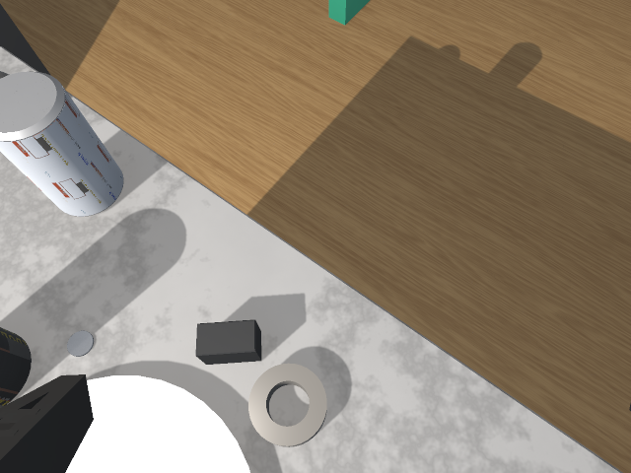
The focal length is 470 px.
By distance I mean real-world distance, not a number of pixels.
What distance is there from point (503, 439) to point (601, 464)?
7.0 centimetres

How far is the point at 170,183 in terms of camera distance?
0.459m

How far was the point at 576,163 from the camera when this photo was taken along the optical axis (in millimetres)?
1537

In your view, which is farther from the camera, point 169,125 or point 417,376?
point 169,125

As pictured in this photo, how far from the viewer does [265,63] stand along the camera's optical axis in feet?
5.765

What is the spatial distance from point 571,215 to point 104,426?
1.462 metres

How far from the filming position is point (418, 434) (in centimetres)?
35.7

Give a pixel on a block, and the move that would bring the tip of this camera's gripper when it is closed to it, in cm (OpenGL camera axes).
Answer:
(229, 342), offset (-7.4, -4.8, -25.9)

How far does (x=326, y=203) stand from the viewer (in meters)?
1.492

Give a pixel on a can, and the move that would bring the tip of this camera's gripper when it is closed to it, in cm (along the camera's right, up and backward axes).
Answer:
(56, 145), offset (-20.5, 10.0, -26.4)

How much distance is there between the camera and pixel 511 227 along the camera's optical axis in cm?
144.2

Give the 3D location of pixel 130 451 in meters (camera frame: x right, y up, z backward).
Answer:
(-0.137, -0.160, -0.352)

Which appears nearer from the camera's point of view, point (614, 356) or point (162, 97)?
point (614, 356)

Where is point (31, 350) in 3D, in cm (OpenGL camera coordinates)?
(-23.4, -9.4, -39.1)

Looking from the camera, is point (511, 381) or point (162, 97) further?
point (162, 97)

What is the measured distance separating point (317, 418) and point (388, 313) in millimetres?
104

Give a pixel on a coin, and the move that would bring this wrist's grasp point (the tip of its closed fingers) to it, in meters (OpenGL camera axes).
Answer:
[80, 343], offset (-0.203, -0.057, -0.296)

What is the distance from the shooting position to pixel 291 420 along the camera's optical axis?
0.363m

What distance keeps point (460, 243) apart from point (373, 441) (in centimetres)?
114.4

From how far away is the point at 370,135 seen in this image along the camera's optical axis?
1.603 meters
